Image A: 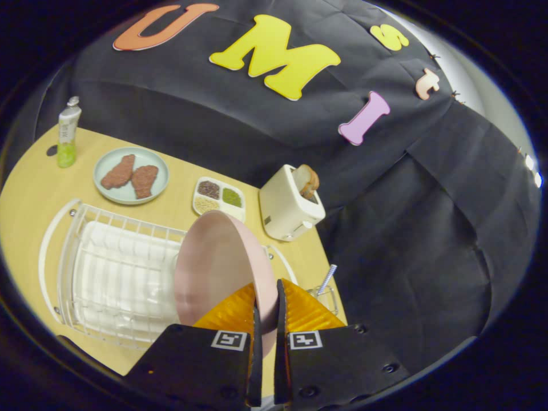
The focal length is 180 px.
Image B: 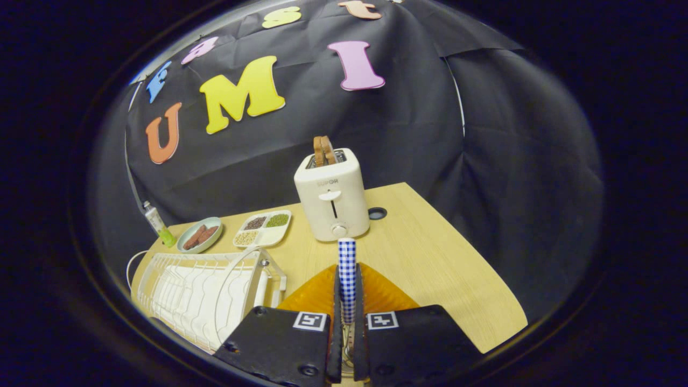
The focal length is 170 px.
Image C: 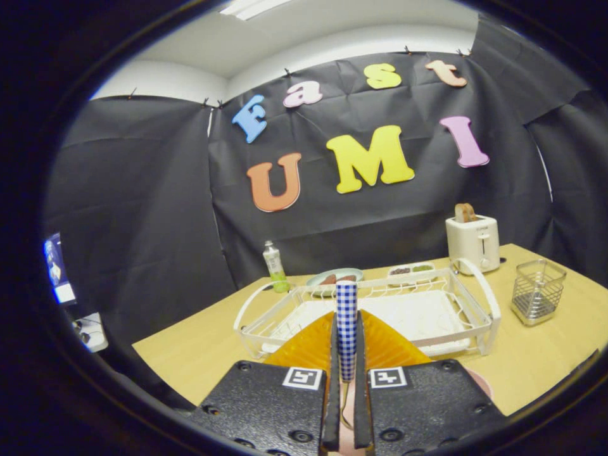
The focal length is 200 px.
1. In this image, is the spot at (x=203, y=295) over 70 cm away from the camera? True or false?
True
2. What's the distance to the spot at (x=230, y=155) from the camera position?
~112.3 cm
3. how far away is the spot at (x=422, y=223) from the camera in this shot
~73.9 cm
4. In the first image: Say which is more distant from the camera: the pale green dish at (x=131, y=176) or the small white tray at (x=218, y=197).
The small white tray
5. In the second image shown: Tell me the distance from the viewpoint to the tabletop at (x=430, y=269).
~22.2 cm
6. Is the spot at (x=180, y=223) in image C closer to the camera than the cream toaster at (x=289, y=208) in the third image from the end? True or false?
False
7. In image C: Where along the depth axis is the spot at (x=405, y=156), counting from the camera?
~75.5 cm
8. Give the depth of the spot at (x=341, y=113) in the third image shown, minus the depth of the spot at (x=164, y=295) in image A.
61.3 cm
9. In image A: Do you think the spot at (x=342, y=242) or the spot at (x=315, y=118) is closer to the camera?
The spot at (x=315, y=118)
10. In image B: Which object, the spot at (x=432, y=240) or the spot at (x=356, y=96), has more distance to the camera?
The spot at (x=356, y=96)
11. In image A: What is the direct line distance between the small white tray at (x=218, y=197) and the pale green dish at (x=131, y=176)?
~27.4 cm
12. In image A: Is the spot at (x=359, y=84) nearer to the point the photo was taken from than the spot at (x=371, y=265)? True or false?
True
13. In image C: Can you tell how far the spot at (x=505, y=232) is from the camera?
~55.9 cm
